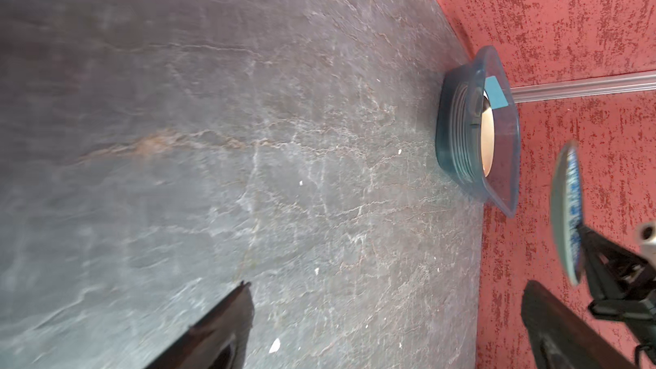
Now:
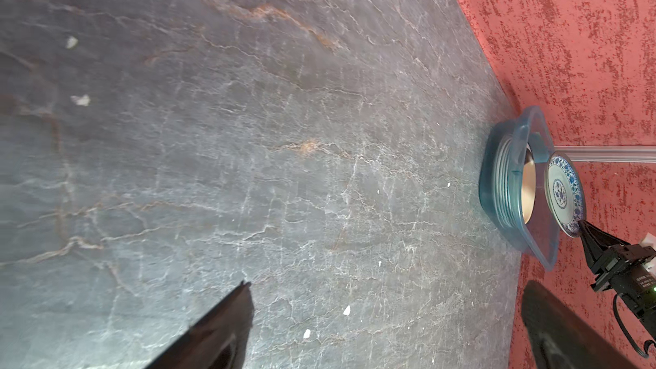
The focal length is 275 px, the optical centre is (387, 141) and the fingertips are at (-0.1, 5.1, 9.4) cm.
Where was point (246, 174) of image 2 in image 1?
[6, 221]
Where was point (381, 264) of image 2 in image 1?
[320, 271]
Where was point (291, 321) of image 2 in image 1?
out of view
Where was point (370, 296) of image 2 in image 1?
[308, 314]
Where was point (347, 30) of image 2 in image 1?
out of view
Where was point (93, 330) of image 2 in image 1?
out of view
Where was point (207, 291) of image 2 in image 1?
out of view
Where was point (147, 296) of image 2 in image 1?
out of view
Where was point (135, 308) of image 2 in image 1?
out of view
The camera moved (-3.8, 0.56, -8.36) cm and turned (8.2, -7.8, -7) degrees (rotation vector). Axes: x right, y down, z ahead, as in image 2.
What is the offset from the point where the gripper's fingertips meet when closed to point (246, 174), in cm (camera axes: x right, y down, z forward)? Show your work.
Same point in image 1: (6, 221)
Lens distortion: small
With the camera's turn undone = (6, 221) rotated by (-8.2, 7.8, 7) degrees = (80, 209)
Shift in x = 80 - 246 = -166 px
Pixels from centre = 80 - 387 = -307 px
Depth = (focal length * move right - pixels from centre * move ahead) / shift = (275 * (-3.8) - (-307) * (-8.36)) / (-166) = (-1045 - 2566.52) / (-166) = -3611.52 / (-166) = 21.8 cm
Right of the camera = (x - centre x) * depth / focal length = (246 - 387) * 21.8 / 275 = -11.2 cm
Down from the camera = (y - centre y) * depth / focal length = (174 - 141) * 21.8 / 275 = 2.6 cm
From the fingertips = (right, down, depth) - fingertips = (-11.2, 2.6, 21.8) - (-0.1, 5.1, 9.4) = (-11.1, -2.5, 12.4) cm
Would the fingertips close on that exact spot? no
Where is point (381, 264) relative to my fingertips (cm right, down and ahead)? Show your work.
Same point in image 1: (320, 271)
Lens distortion: small
With the camera's turn undone = (320, 271) rotated by (-8.2, 7.8, 7) degrees = (336, 311)
Shift in y = 311 - 264 = 47 px
Pixels from centre = 311 - 141 = 170 px
Depth = (focal length * move down - pixels from centre * move ahead) / shift = (275 * 0.56 - 170 * (-8.36)) / 47 = (154 - (-1421.2)) / 47 = 1575.2 / 47 = 33.5 cm
Right of the camera ~ -0.7 cm
Down from the camera ~ 14.0 cm
From the fingertips = (right, down, depth) - fingertips = (-0.7, 14.0, 33.5) - (-0.1, 5.1, 9.4) = (-0.6, 8.9, 24.1) cm
Would the fingertips close on that exact spot? no
